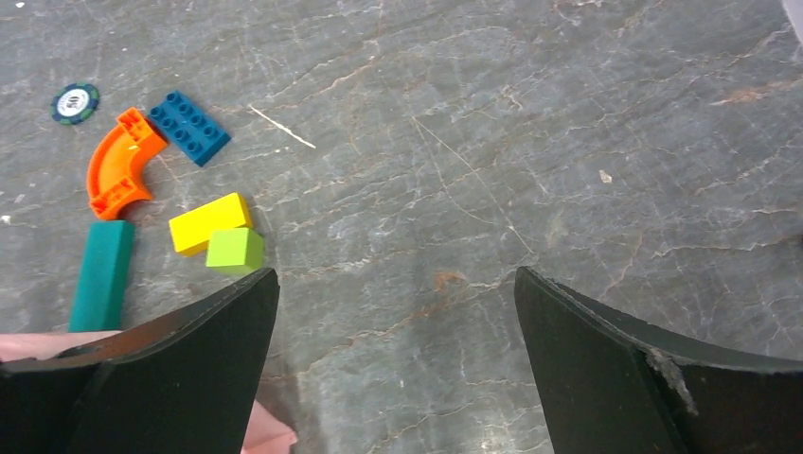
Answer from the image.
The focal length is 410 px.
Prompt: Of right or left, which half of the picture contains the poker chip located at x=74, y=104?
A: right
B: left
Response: B

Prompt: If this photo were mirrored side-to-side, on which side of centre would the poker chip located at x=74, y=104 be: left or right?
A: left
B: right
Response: B

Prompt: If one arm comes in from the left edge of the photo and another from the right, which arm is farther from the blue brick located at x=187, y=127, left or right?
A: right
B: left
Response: A

